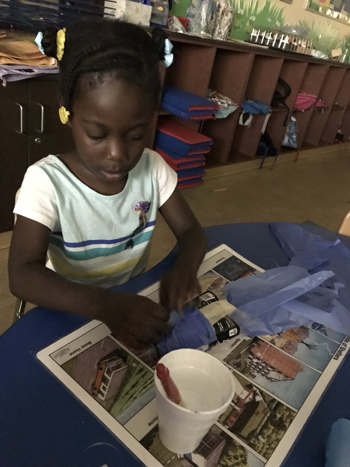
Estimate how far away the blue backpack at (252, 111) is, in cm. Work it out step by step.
Opposite edges: (240, 114), (270, 114)
True size ≈ 22.1 cm
Apparent size = 270 - 240 = 30 px
Focal length ≈ 370 px
Distance from the camera = focal length * true size / apparent size = 370 * 22.1 / 30 = 272.6 cm
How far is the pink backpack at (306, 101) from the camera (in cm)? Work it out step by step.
Opposite edges: (296, 96), (315, 102)
True size ≈ 17.8 cm
Apparent size = sqrt((315 - 296)^2 + (102 - 96)^2) = 20 px
Distance from the camera = focal length * true size / apparent size = 370 * 17.8 / 20 = 329.3 cm
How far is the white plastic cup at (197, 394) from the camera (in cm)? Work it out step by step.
Opposite edges: (189, 349), (189, 453)
True size ≈ 11.9 cm
Apparent size = 453 - 349 = 104 px
Distance from the camera = focal length * true size / apparent size = 370 * 11.9 / 104 = 42.3 cm
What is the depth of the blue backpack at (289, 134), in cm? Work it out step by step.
Opposite edges: (294, 116), (287, 147)
True size ≈ 29.4 cm
Apparent size = sqrt((294 - 287)^2 + (147 - 116)^2) = 32 px
Distance from the camera = focal length * true size / apparent size = 370 * 29.4 / 32 = 339.9 cm
